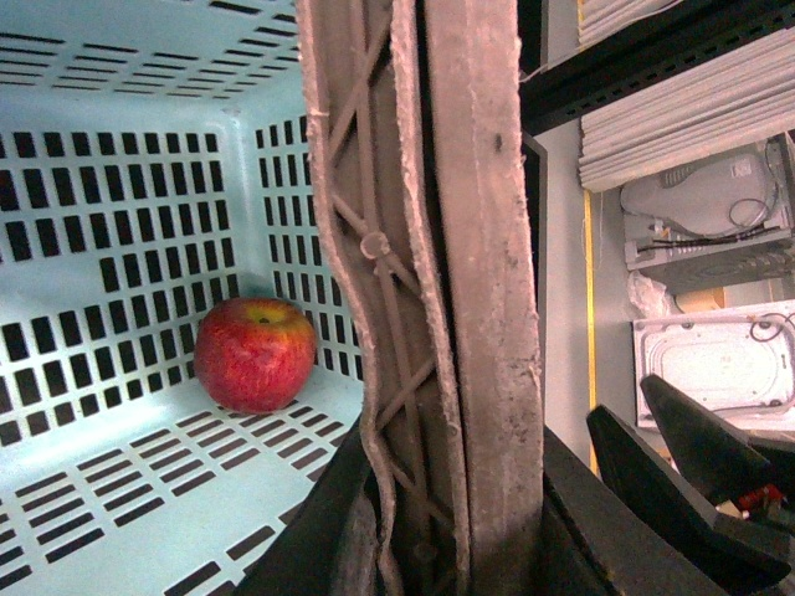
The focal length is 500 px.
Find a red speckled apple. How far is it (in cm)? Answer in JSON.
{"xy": [255, 342], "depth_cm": 29.8}
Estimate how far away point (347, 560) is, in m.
0.062
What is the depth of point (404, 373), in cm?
7.5
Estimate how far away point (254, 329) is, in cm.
30.1
